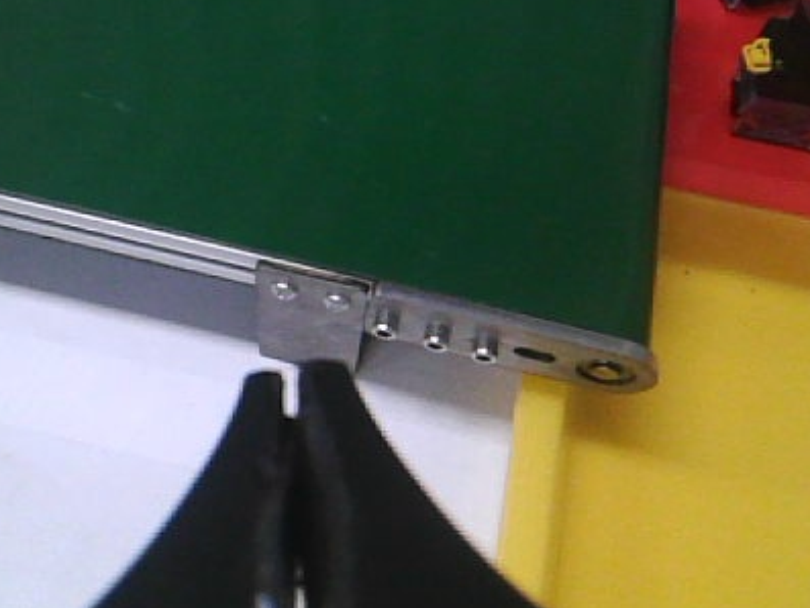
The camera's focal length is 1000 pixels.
the yellow tray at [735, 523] vert. offset from the gripper axis, wrist cam (mm) = down by 142
the yellow tray left-right offset from the fingertips (mm) = right by 135
fingertips to the yellow tray along approach axis (mm) = 161
